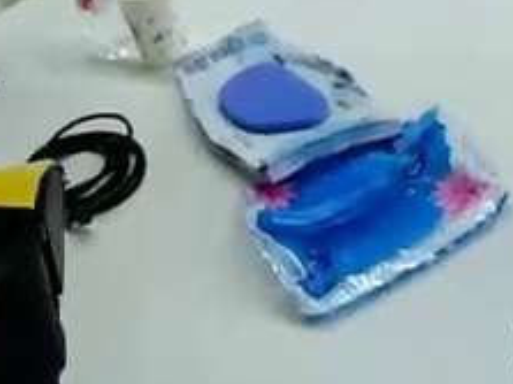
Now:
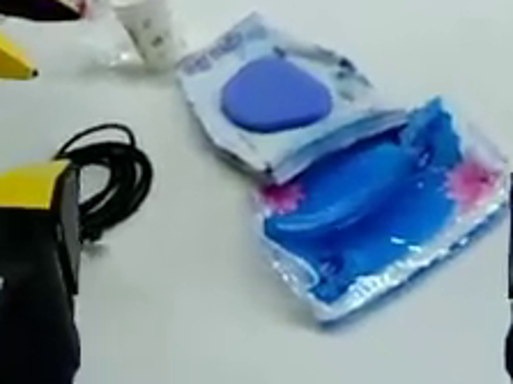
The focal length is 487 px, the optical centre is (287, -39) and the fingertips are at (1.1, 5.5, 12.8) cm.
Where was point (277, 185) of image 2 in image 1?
[270, 183]
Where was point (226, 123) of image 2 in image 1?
[223, 121]
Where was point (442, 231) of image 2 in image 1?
[431, 236]
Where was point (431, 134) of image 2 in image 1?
[424, 144]
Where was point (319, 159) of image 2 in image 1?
[313, 161]
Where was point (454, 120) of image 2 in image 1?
[447, 132]
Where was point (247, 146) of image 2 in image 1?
[242, 144]
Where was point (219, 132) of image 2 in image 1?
[215, 129]
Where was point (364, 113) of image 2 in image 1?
[358, 122]
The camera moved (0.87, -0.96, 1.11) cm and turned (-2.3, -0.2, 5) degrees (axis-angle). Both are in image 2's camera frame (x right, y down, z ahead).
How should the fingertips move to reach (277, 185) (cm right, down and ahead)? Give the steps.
Same point in image 1: (270, 183)
Lens distortion: large, but it has little effect on this depth
Without the rotation = (270, 183) rotated by (2.3, 0.2, -5) degrees = (290, 160)
Disparity in y = 160 - 185 = -25 px
Pixels from centre = 160 - (-39) = 199 px
Depth = (focal length * move down - pixels from centre * move ahead) / disparity = (487 * (-0.96) - 199 * 1.11) / (-25) = (-467.52 - 220.89) / (-25) = -688.41 / (-25) = 27.5 cm
Right of the camera: about -0.6 cm
Down from the camera: about 13.7 cm
From the fingertips = (right, down, depth) - fingertips = (-0.6, 13.7, 27.5) - (1.1, 5.5, 12.8) = (-1.7, 8.2, 14.7) cm
Between the fingers? no
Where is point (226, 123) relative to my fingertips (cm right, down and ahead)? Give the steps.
Same point in image 1: (223, 121)
Lens distortion: too large to triangulate
Estimated depth: about 36.1 cm
Right of the camera: about -4.7 cm
Down from the camera: about 12.5 cm
From the fingertips = (right, down, depth) - fingertips = (-4.7, 12.5, 36.1) - (1.1, 5.5, 12.8) = (-5.8, 7.0, 23.3) cm
Between the fingers? no
